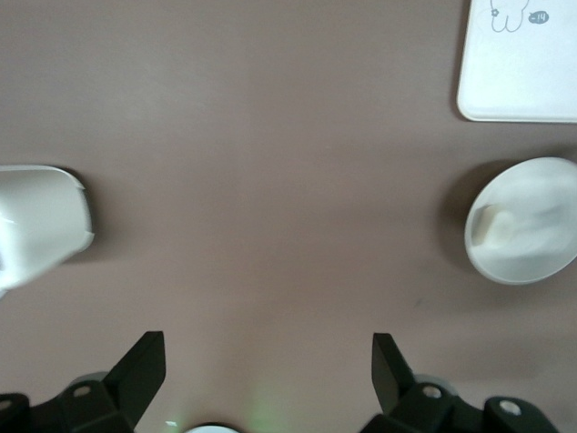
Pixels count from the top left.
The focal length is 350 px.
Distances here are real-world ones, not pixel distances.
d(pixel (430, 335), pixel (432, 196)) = 26 cm
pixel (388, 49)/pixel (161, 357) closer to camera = pixel (161, 357)
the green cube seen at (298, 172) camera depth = not in this picture
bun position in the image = not in this picture
